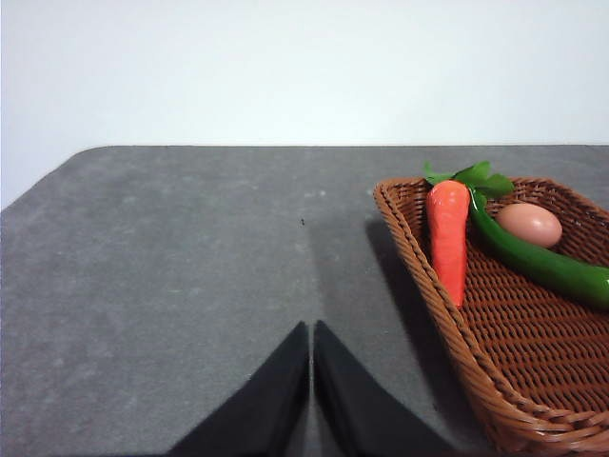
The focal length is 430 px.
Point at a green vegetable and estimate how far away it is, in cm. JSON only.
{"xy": [541, 261], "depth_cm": 35.7}
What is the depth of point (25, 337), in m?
0.32
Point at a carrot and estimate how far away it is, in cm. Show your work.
Pixel: (447, 237)
Edges: (431, 242), (466, 244)
Apparent size = √((466 − 431)² + (244 − 242)²) = 35 px
Actual size ≈ 2.9 cm
Depth = focal length × actual size ÷ apparent size = 430 × 2.9 ÷ 35 = 35.6 cm
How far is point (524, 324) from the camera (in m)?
0.32
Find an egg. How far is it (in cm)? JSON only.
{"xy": [529, 223], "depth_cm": 39.8}
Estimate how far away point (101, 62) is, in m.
0.65
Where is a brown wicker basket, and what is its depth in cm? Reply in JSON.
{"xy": [503, 333], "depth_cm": 31.3}
